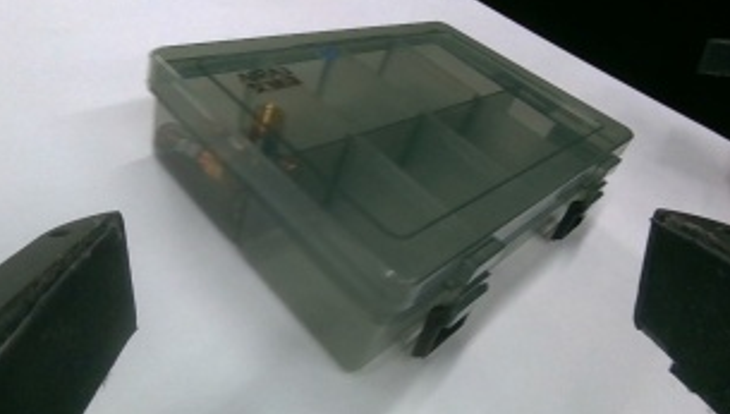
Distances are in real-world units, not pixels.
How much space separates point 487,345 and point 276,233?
9.2 centimetres

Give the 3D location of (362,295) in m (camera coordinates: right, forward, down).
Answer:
(-0.001, 0.149, 0.025)

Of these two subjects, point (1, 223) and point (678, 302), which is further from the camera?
point (1, 223)

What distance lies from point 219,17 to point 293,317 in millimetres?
234

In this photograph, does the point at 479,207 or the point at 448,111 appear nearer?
the point at 479,207

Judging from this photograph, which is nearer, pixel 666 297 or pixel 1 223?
pixel 666 297

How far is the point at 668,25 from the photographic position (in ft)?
2.609

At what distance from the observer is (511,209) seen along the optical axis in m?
0.186

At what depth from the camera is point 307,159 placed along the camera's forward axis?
0.578 ft

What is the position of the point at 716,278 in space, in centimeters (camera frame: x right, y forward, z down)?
(5.0, 7.8, 1.0)

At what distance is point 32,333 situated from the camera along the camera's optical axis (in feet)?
0.200

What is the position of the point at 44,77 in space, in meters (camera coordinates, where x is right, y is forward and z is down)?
(-0.147, 0.227, -0.059)

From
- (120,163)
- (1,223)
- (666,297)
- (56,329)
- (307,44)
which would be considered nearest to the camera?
(56,329)

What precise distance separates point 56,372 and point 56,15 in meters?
0.269

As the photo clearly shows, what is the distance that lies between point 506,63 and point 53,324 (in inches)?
11.37

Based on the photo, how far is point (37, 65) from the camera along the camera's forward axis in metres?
0.232

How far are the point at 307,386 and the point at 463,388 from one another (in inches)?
2.18

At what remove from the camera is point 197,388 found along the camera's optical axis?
14.9cm

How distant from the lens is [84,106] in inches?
8.74

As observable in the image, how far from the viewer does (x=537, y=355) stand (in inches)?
8.12

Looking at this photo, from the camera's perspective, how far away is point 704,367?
0.080 meters

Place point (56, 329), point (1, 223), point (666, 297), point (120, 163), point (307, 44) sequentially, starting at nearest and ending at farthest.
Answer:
1. point (56, 329)
2. point (666, 297)
3. point (1, 223)
4. point (120, 163)
5. point (307, 44)

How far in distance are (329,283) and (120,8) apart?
0.780ft
